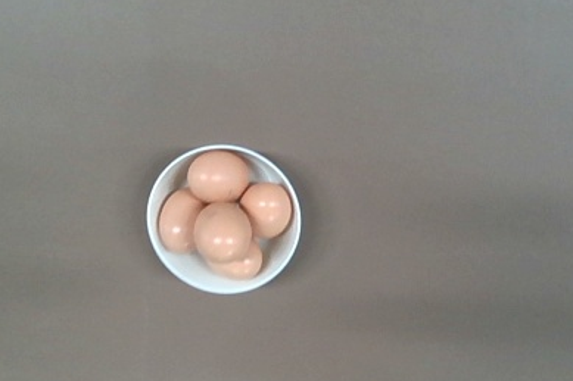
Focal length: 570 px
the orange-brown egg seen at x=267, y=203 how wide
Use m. 0.032 meters
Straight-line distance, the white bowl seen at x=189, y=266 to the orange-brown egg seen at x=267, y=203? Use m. 0.084 meters
